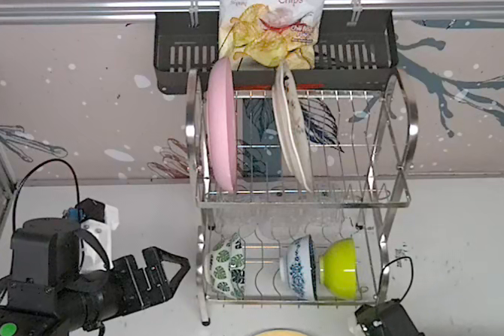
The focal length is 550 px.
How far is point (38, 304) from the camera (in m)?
0.543
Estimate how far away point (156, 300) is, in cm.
64.1
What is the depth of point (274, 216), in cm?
105.6
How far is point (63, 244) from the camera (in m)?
0.553
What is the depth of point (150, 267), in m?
0.636
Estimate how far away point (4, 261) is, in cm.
110.8
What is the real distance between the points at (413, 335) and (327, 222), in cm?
37.0
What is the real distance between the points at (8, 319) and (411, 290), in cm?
58.4
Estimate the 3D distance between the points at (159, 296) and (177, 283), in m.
0.034
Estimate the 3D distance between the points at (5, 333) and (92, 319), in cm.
12.1
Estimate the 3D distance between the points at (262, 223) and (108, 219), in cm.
43.9
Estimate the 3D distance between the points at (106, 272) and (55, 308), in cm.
10.9
